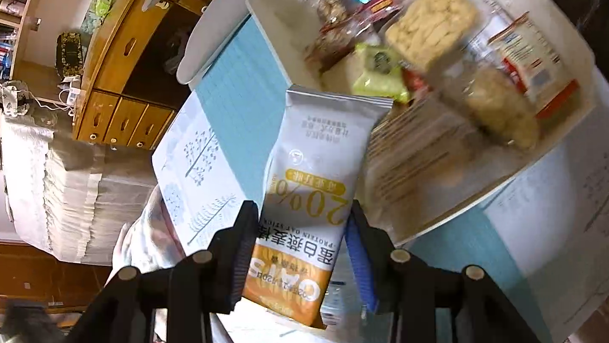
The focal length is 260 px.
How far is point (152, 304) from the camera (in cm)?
6.0
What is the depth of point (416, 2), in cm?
20.2
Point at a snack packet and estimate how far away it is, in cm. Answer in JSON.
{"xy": [319, 152], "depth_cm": 10.5}
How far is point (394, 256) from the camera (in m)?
0.07
